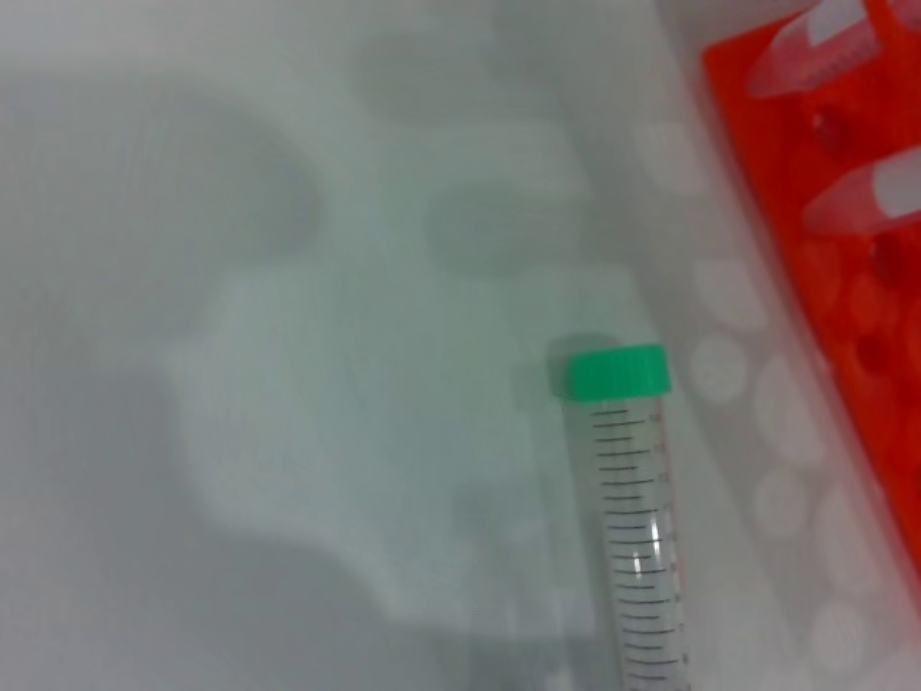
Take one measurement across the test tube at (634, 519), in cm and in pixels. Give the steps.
Real span ≈ 1.8 cm
Opposite edges: (586, 523), (672, 517)
Apparent span = sqrt((672 - 586)^2 + (523 - 517)^2) = 86 px
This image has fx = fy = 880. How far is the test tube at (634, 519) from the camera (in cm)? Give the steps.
Distance = focal length * real span / apparent span = 880 * 1.8 / 86 = 18.4 cm
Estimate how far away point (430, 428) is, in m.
0.18
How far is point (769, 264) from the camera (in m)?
0.22
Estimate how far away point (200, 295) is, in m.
0.17
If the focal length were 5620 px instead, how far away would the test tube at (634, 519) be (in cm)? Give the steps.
Distance = focal length * real span / apparent span = 5620 * 1.8 / 86 = 117.6 cm
